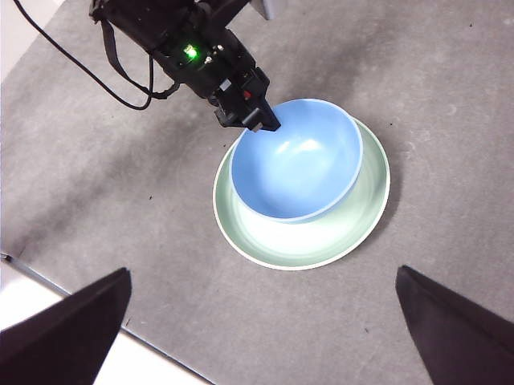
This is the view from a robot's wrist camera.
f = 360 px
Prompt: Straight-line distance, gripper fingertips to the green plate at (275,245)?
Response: 0.282 m

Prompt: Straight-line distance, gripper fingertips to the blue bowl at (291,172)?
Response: 0.303 m

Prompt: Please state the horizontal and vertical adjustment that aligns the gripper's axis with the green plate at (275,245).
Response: right 0.014 m, down 0.130 m

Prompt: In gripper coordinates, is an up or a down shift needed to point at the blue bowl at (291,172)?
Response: down

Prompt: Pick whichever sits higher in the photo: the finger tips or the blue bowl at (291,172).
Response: the blue bowl at (291,172)

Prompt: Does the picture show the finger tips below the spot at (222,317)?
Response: no

